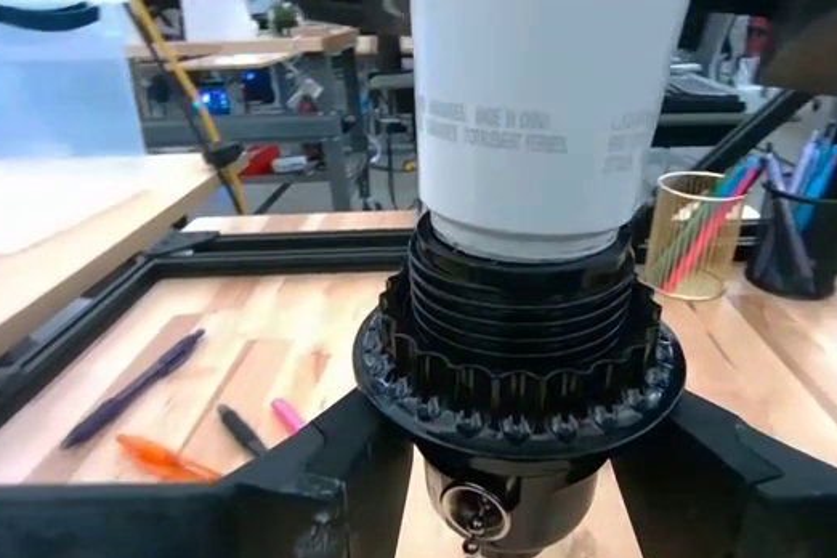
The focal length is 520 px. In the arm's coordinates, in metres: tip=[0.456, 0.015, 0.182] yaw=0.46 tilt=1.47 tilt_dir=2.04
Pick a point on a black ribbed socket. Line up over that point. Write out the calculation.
Black ribbed socket: pixel (517, 347)
Spot straight below the gripper: below the picture
Error right in the picture ≈ -0.002 m
Error up in the picture ≈ -0.029 m (measured in the arm's xy plane; from this camera angle, the point appears above the landing spot)
Picture right, in the arm's axes = (cos(yaw), sin(yaw)) = (cos(0.46), sin(0.46)) = (0.896, 0.444)
Picture up, in the arm's axes = (-sin(yaw), cos(yaw)) = (-0.444, 0.896)
Move = error right × picture right + error up × picture up = -0.002 × (0.896, 0.444) + (-0.029) × (-0.444, 0.896) = (0.011, -0.027) m
New position = tip + move = (0.456, 0.015) + (0.011, -0.027) = (0.467, -0.012) m
Length of the move = √(0.011² + (-0.027)²) = 0.029 m
Lined up to begin with (within 0.02 m)? 0.029 ≥ 0.02, so no
